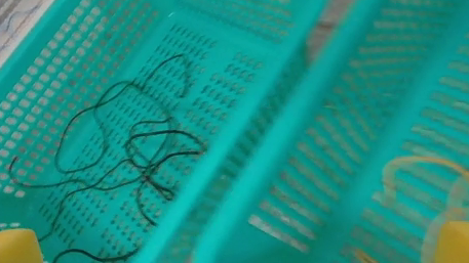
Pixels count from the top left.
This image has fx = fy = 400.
To bring the tool in line with the teal basket at (222, 5), nudge it left.
